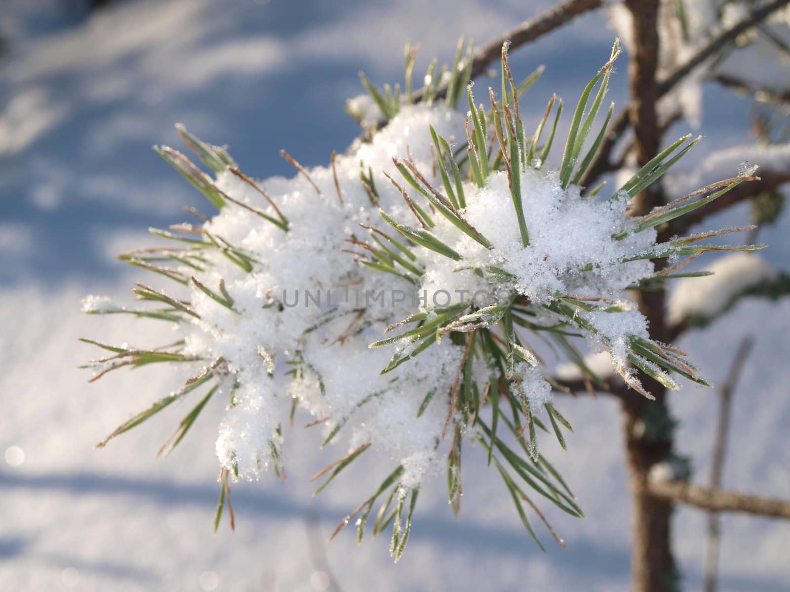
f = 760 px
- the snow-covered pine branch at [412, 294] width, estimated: 13.3 cm
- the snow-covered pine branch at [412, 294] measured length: 21.0 cm
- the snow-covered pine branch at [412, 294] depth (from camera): 23.9 cm
